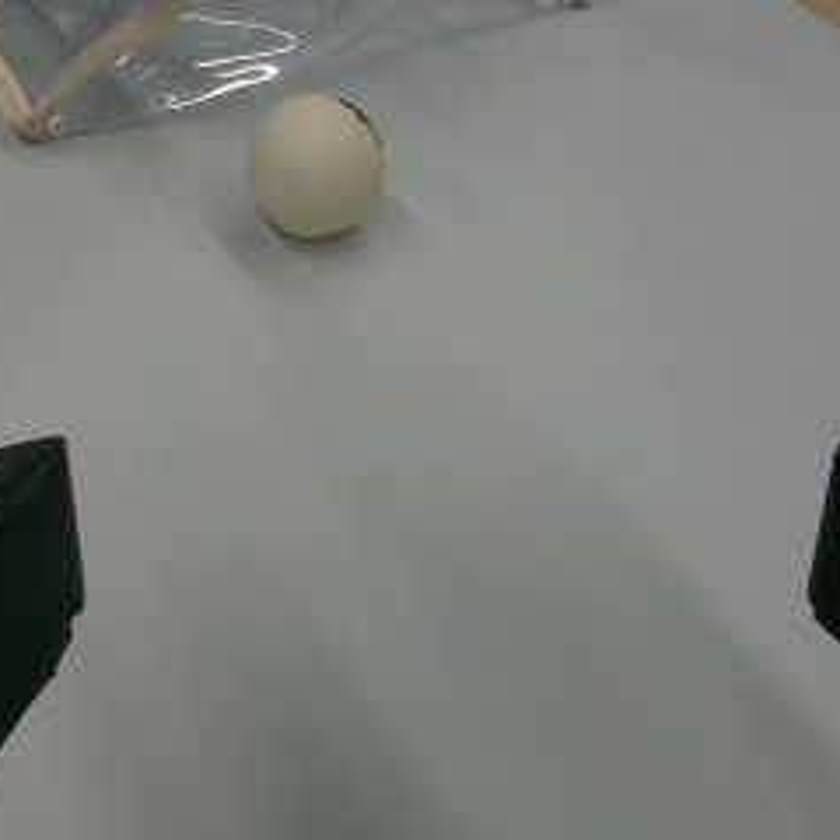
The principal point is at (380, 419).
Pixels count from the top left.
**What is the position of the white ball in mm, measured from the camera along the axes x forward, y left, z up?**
(203, 17, 69)

